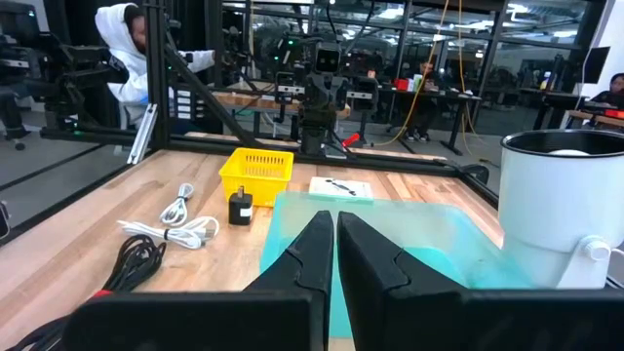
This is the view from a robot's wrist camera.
In this image, which is closer: the spot at pixel (444, 55) or the spot at pixel (280, 227)?
The spot at pixel (280, 227)
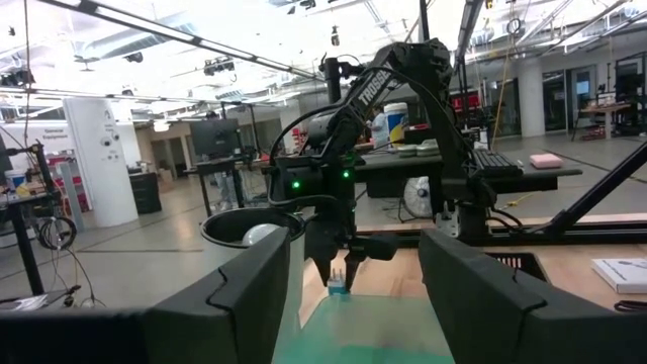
In this image, which is closer: the spot at pixel (24, 82) or the spot at pixel (184, 145)?
The spot at pixel (24, 82)
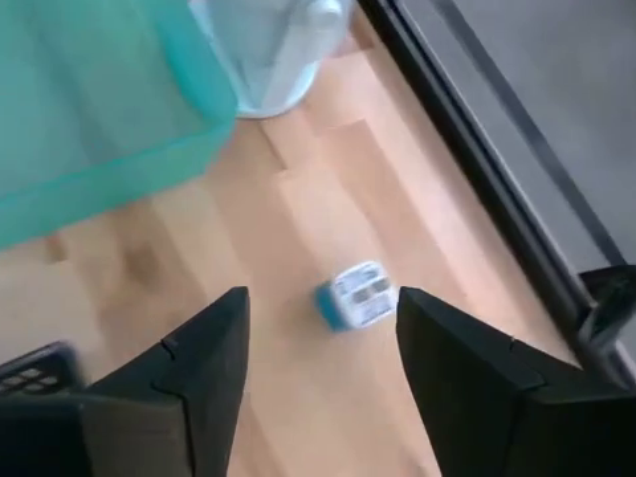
In this image, which is closer: the spot at pixel (345, 119) or the spot at pixel (443, 330)?
The spot at pixel (443, 330)
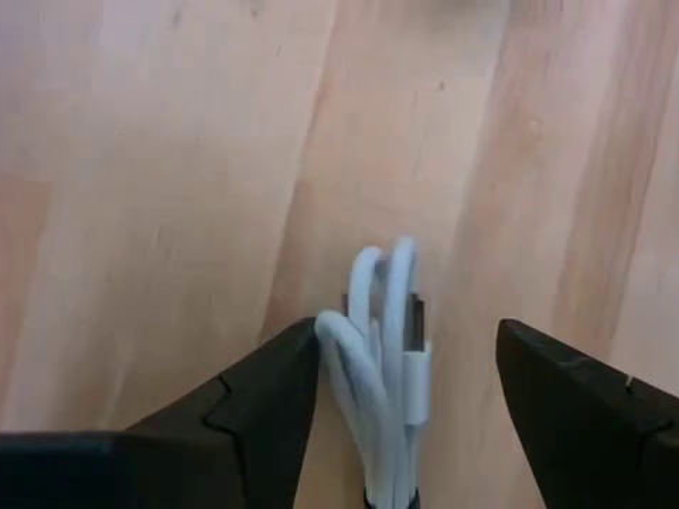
In this image, which is closer: the spot at pixel (221, 423) or the spot at pixel (443, 338)?
The spot at pixel (221, 423)
